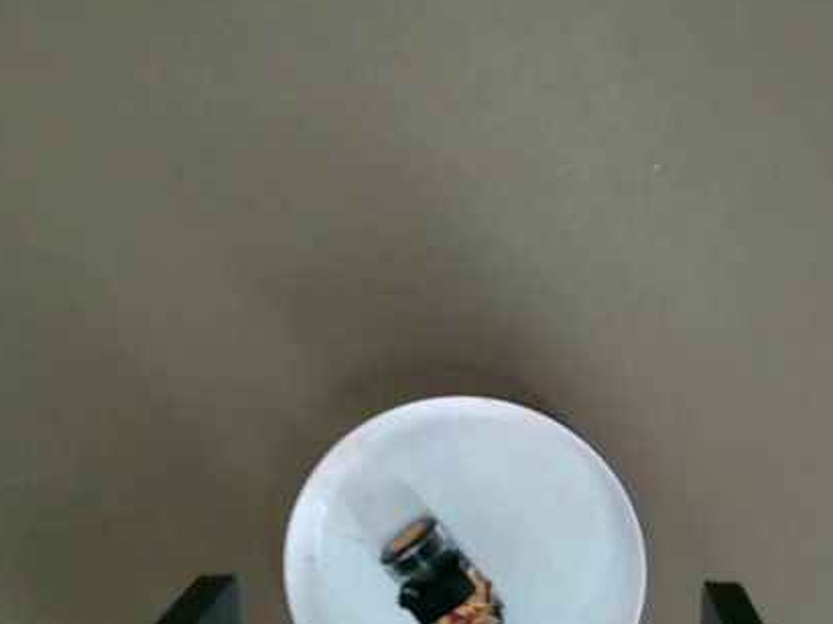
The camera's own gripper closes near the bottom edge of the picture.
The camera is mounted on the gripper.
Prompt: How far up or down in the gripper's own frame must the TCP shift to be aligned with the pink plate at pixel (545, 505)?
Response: 69mm down

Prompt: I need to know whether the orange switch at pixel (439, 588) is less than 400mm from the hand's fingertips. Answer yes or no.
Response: Yes

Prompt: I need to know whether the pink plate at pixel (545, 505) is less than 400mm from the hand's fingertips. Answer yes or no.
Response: Yes

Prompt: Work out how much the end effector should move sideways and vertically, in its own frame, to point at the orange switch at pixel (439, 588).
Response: 32mm to the left, 103mm down

